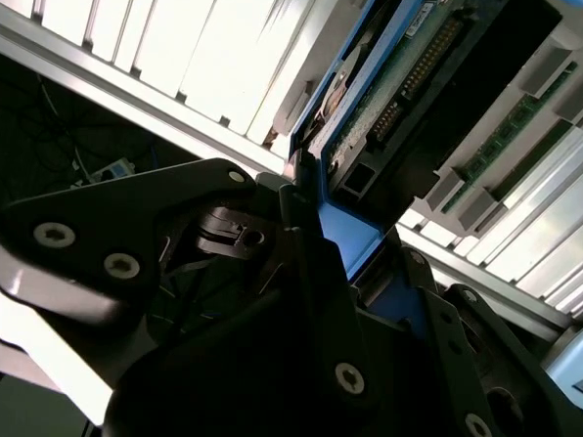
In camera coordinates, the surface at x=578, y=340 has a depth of 370 mm.
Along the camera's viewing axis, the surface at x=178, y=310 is 1464 mm out.
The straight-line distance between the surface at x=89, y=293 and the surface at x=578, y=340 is 453 mm.
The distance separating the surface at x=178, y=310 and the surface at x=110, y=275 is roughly 1491 mm.
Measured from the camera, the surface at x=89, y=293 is 64 mm away.
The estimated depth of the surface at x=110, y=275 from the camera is 66 mm.
